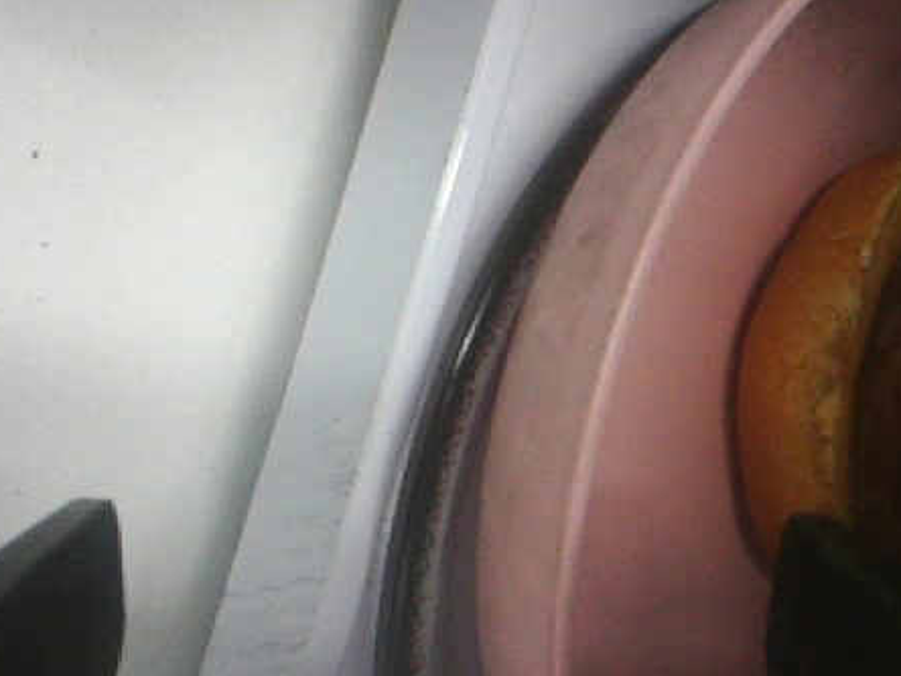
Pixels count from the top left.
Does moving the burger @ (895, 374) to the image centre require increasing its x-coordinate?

no

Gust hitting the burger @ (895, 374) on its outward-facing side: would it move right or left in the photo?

left

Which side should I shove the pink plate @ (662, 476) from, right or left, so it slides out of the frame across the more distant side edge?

right

